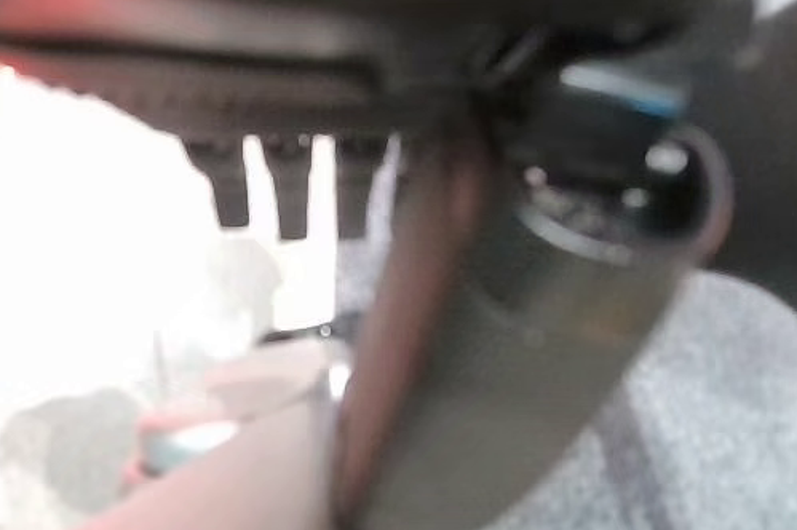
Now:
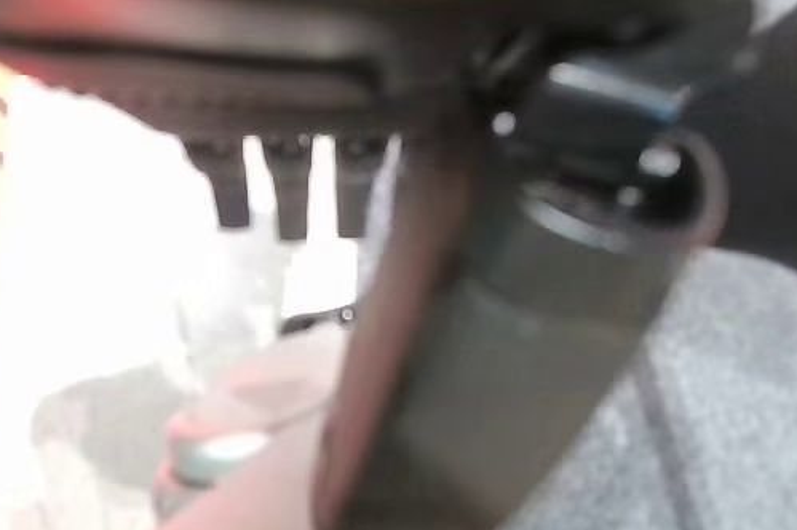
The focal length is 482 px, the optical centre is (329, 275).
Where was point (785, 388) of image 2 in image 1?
[756, 410]
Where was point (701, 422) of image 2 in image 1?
[677, 444]
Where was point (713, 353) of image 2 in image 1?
[685, 374]
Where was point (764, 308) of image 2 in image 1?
[733, 331]
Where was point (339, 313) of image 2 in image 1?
[317, 331]
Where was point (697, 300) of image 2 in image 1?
[668, 322]
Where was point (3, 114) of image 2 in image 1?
out of view
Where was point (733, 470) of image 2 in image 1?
[710, 492]
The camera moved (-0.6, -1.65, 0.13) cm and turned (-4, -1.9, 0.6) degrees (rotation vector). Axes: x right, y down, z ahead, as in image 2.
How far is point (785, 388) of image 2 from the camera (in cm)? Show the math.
Same point in image 1: (756, 410)
Lens distortion: small
With the camera's turn undone = (756, 410) rotated by (4, 1.9, -0.6) degrees = (779, 373)
Parallax in y = 373 − 388 = -15 px
Pixels from centre = 373 − 275 = 98 px
Depth = (focal length × move down − pixels from centre × move ahead) / parallax = (482 × (-1.65) − 98 × 0.13) / (-15) = (-795.3 − 12.74) / (-15) = -808.04 / (-15) = 53.9 cm
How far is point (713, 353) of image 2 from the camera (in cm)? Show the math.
Same point in image 1: (685, 374)
Lens distortion: small
With the camera's turn undone = (685, 374) rotated by (4, 1.9, -0.6) degrees = (707, 338)
Parallax in y = 338 − 353 = -15 px
Pixels from centre = 338 − 275 = 63 px
Depth = (focal length × move down − pixels from centre × move ahead) / parallax = (482 × (-1.65) − 63 × 0.13) / (-15) = (-795.3 − 8.19) / (-15) = -803.49 / (-15) = 53.6 cm
